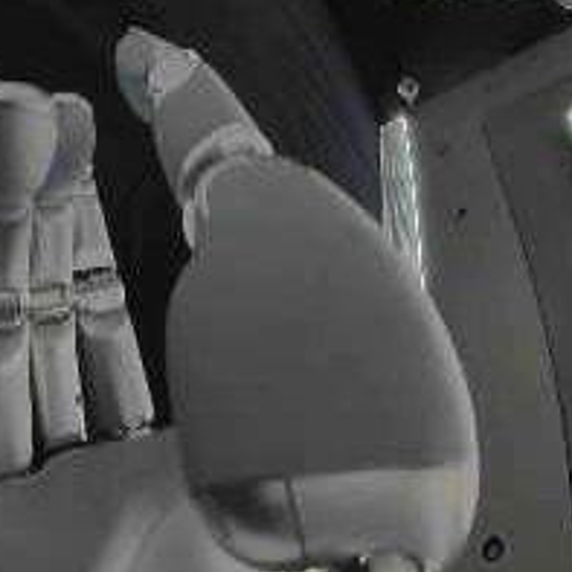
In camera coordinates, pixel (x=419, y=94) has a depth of 9 ft.
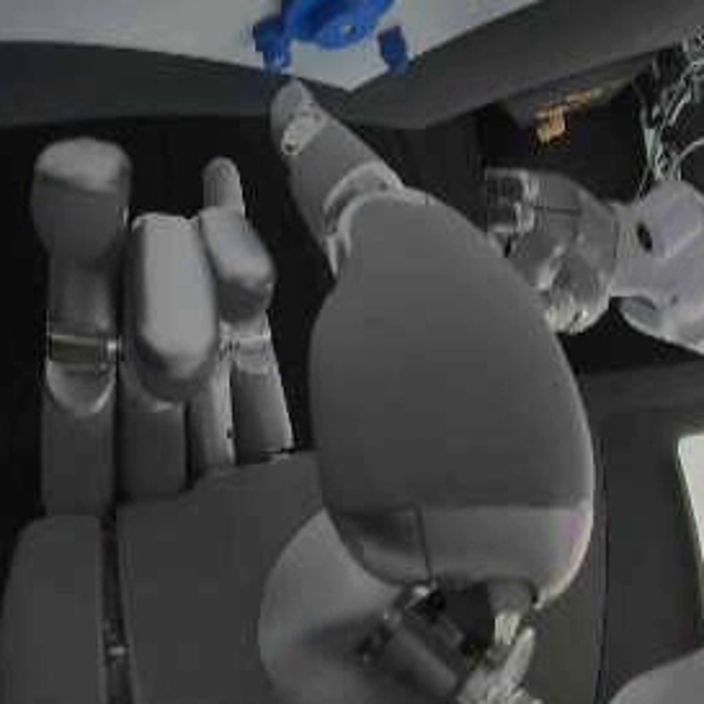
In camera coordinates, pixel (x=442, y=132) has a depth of 6 ft.
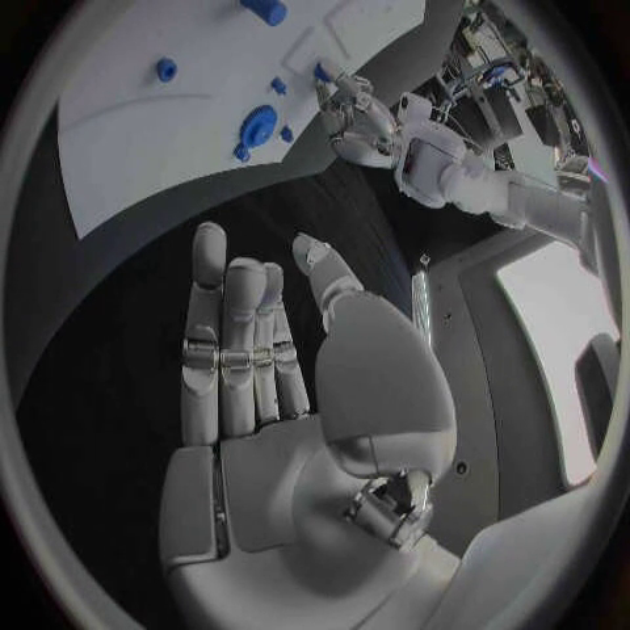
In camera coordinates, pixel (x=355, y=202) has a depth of 6 ft.
